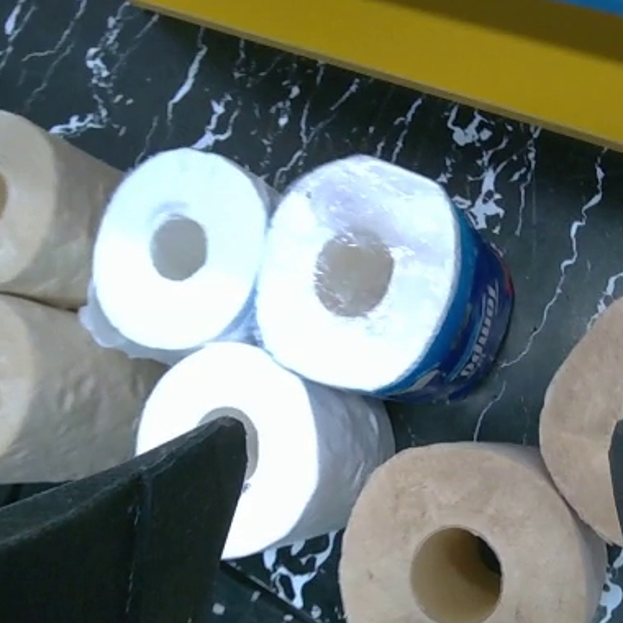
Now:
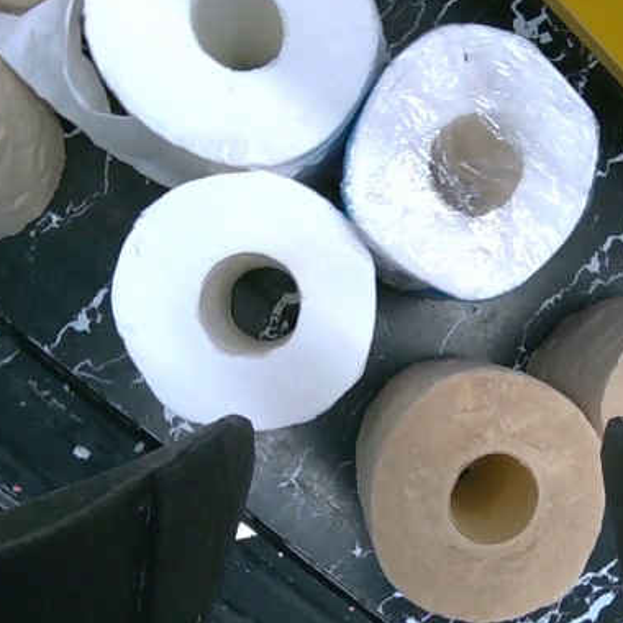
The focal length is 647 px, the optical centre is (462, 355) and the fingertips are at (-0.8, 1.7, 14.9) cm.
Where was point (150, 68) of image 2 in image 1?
[132, 300]
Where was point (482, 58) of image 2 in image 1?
[325, 189]
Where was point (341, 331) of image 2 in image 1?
[289, 447]
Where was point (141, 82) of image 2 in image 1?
[130, 312]
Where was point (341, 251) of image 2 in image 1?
[274, 382]
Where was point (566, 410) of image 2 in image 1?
[505, 467]
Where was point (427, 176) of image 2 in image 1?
[313, 298]
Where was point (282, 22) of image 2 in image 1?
[205, 233]
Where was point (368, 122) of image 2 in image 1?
[261, 276]
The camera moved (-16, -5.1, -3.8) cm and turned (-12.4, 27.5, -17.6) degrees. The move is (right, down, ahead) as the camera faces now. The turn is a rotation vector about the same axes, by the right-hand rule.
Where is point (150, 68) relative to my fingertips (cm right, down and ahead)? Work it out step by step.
Match in image 1: (132, 300)
Lens distortion: small
Without the rotation = (132, 300) rotated by (12.4, -27.5, 17.6) degrees = (-410, -151)
Parallax in x = -410 - 150 = -560 px
Pixels from centre = -410 - 462 = -872 px
Depth = (focal length * move right - pixels from centre * move ahead) / parallax = (647 * (-16) - (-872) * (-3.8)) / (-560) = (-10352 - 3313.6) / (-560) = -13665.6 / (-560) = 24.4 cm
Right of the camera ≈ -12.0 cm
Down from the camera ≈ -11.0 cm
From the fingertips = (right, down, depth) - fingertips = (-12.0, -11.0, 24.4) - (-0.8, 1.7, 14.9) = (-11.2, -12.7, 9.5) cm
Between the fingers? no
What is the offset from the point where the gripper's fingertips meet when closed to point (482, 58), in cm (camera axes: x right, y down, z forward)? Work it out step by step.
Match in image 1: (325, 189)
Lens distortion: small
Without the rotation = (325, 189) rotated by (12.4, -27.5, 17.6) degrees = (10, -145)
Parallax in x = 10 - 482 = -472 px
Pixels from centre = 10 - 462 = -452 px
Depth = (focal length * move right - pixels from centre * move ahead) / parallax = (647 * (-16) - (-452) * (-3.8)) / (-472) = (-10352 - 1717.6) / (-472) = -12069.6 / (-472) = 25.6 cm
Right of the camera = (x - centre x) * depth / focal length = (482 - 462) * 25.6 / 647 = 0.8 cm
Down from the camera = (y - centre y) * depth / focal length = (58 - 355) * 25.6 / 647 = -11.8 cm
From the fingertips = (right, down, depth) - fingertips = (0.8, -11.8, 25.6) - (-0.8, 1.7, 14.9) = (1.6, -13.5, 10.7) cm
Between the fingers? no
